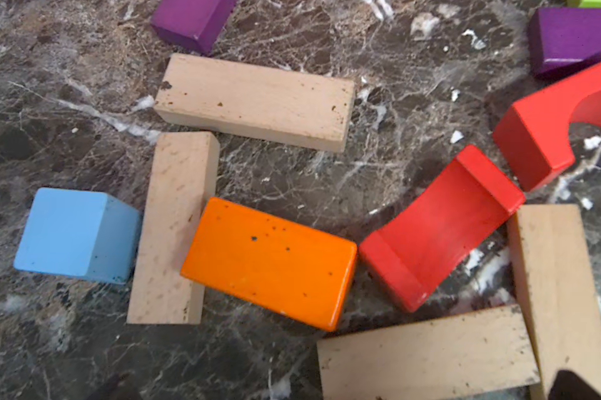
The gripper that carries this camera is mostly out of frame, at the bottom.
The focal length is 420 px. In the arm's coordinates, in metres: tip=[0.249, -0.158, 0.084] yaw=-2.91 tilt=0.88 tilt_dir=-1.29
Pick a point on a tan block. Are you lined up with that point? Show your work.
Tan block: at (426, 359)
Where the gripper would land if it went straight down: (349, 377)
Error right in the image ≈ 0.028 m
Error up in the image ≈ 0.006 m
Image right, in the arm's axes = (cos(yaw), sin(yaw)) = (cos(-2.91), sin(-2.91)) = (-0.973, -0.230)
Image up, in the arm's axes = (-sin(yaw), cos(yaw)) = (0.230, -0.973)
Move = error right × image right + error up × image up = 0.028 × (-0.973, -0.230) + 0.006 × (0.230, -0.973) = (-0.026, -0.012) m
Target = tip + move = (0.249, -0.158) + (-0.026, -0.012) = (0.223, -0.170) m
Length of the move = √((-0.026)² + (-0.012)²) = 0.029 m
Lined up (within 0.02 m)? 0.029 ≥ 0.02, so no
